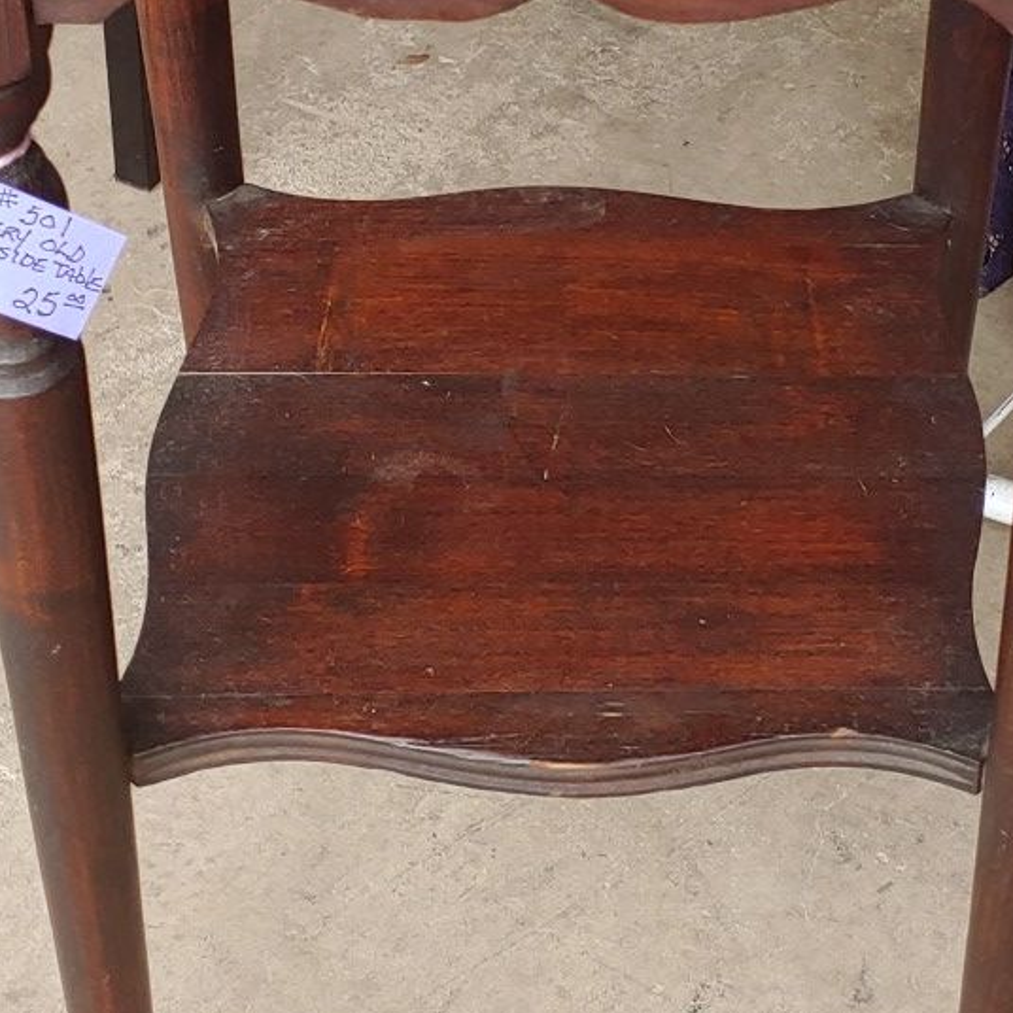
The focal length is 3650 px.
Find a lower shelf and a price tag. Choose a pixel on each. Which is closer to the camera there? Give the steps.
Lower shelf: pixel (569, 496), depth ≈ 137.1 cm
Price tag: pixel (14, 252), depth ≈ 110.6 cm
Compare the depths: 110.6 < 137.1
Closer to the camera: price tag
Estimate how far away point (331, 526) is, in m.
1.362
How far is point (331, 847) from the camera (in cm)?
160.9
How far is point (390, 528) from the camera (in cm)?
136.0
